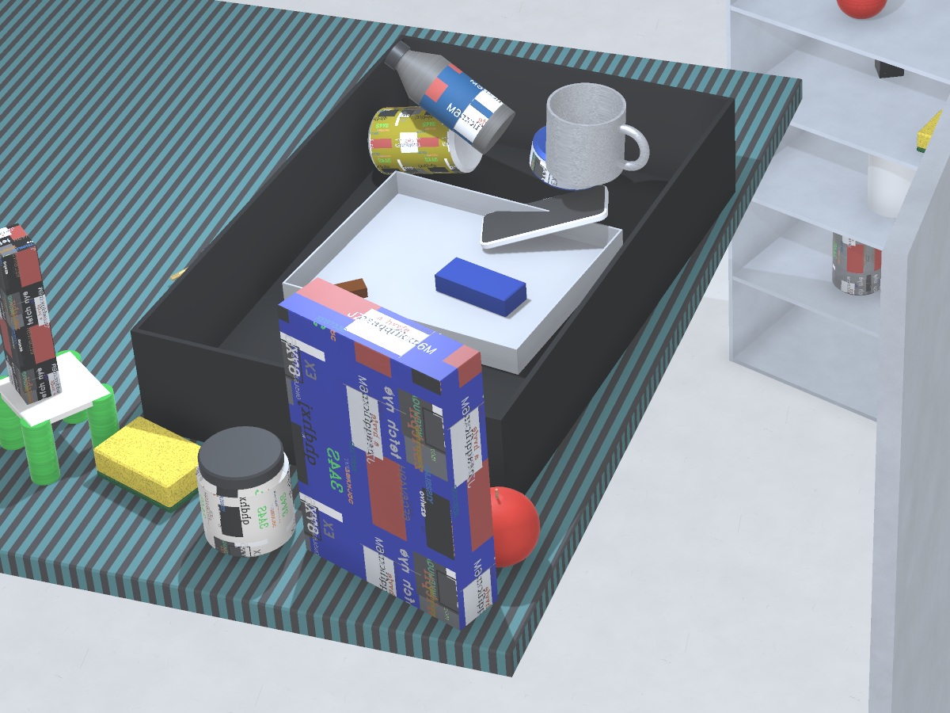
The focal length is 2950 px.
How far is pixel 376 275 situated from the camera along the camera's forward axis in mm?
3139

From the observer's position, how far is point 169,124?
3418 millimetres

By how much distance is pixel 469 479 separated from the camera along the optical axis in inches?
102.70

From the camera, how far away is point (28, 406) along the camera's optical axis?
287.9 cm

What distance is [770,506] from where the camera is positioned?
4.090 meters

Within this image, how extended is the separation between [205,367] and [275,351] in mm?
183

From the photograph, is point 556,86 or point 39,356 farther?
point 556,86

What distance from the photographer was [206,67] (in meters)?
3.517

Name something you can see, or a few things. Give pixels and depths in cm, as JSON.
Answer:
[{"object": "bottle", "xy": [451, 97], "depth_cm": 314.3}, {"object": "tray", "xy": [446, 230], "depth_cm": 320.0}]

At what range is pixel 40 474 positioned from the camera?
288.7 cm

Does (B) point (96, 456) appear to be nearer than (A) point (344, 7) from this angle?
Yes

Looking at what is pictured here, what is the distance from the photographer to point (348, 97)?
321.5 centimetres

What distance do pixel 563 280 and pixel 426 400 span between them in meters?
0.594

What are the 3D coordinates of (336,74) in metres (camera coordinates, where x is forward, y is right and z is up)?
(3.488, -0.164, 0.333)

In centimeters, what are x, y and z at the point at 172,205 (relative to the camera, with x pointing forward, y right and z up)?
(328.1, -33.6, 16.8)

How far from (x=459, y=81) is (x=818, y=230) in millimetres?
1313

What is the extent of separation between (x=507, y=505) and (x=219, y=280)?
0.475m

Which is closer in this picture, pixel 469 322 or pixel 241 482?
pixel 241 482
